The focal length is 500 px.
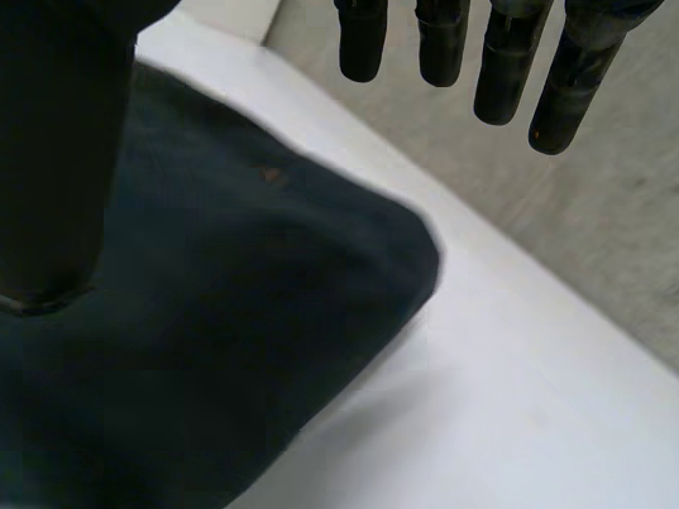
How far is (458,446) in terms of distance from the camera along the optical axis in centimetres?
26.4

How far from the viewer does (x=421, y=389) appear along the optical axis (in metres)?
0.289

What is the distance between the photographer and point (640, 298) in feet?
1.961

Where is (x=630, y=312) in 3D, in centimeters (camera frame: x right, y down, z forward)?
(35.7, 7.2, 60.5)

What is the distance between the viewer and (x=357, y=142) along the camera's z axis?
69.0 centimetres

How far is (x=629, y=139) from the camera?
59.4 centimetres

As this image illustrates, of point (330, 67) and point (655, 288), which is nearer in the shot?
point (655, 288)

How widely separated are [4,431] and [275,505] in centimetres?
9.5

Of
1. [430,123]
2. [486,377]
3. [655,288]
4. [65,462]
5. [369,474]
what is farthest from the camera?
[430,123]

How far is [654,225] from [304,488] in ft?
1.843

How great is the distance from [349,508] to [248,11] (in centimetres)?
87.5

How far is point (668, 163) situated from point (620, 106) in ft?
0.289

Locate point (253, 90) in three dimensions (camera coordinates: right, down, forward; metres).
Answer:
(-0.108, -0.206, 0.629)

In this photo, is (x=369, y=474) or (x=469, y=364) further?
(x=469, y=364)

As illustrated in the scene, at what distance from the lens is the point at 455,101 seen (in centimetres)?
72.4

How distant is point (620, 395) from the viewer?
43.1 cm

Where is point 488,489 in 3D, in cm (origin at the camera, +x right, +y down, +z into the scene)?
(7.5, 11.9, 24.8)

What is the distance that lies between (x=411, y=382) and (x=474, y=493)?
0.070 meters

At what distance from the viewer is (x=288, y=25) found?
35.76 inches

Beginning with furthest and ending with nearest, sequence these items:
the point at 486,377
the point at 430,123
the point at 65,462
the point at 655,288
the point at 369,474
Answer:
the point at 430,123 → the point at 655,288 → the point at 486,377 → the point at 369,474 → the point at 65,462

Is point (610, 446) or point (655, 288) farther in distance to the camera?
point (655, 288)

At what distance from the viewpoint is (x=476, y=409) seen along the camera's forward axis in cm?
29.9

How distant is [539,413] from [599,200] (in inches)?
15.19
